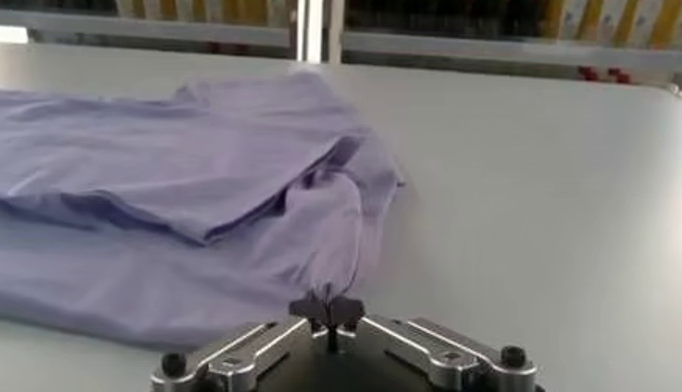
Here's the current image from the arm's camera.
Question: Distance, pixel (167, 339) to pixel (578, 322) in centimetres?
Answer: 21.4 cm.

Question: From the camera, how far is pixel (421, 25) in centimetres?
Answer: 111.0 cm.

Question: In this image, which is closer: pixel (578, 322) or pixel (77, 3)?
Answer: Pixel (578, 322).

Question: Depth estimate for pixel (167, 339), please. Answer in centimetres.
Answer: 25.5 cm.

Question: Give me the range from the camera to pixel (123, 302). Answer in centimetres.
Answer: 25.7 cm.

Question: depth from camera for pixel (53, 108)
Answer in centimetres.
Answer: 45.3 cm.

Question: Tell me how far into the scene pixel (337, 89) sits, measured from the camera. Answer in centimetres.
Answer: 56.4 cm.

